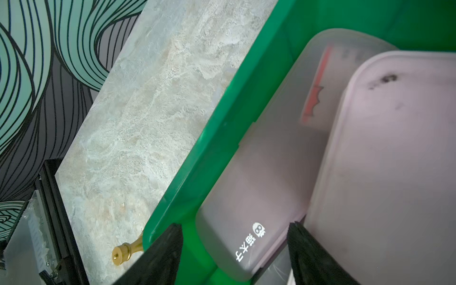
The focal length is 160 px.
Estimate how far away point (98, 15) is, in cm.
27.4
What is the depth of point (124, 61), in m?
0.243
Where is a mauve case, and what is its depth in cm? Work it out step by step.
Position in the image: (266, 173)
Edge pixels: (218, 267), (361, 33)
Span in the image = √((361 - 218)² + (267 - 33)²) = 274 px
Physical span ≈ 21.6 cm
Depth = focal length · physical span / span in the image = 160 · 21.6 / 274 = 12.6 cm
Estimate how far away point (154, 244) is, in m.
0.076
